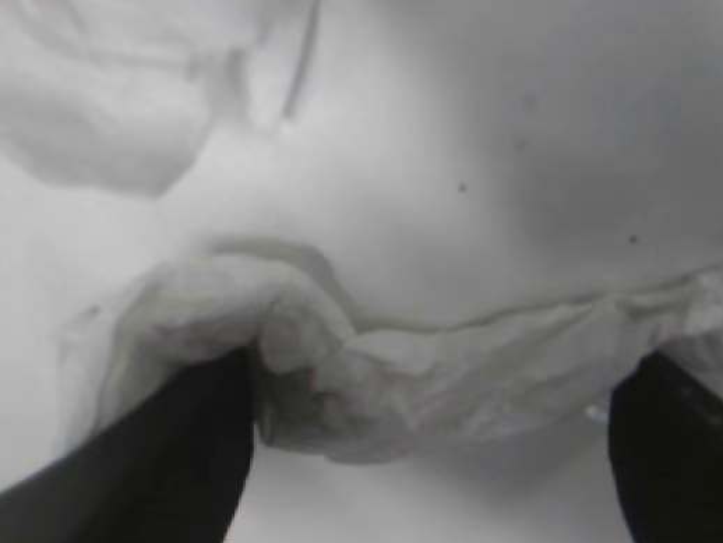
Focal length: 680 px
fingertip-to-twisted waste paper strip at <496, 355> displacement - Right: 1.1 centimetres, up: 1.2 centimetres, back: 0.4 centimetres
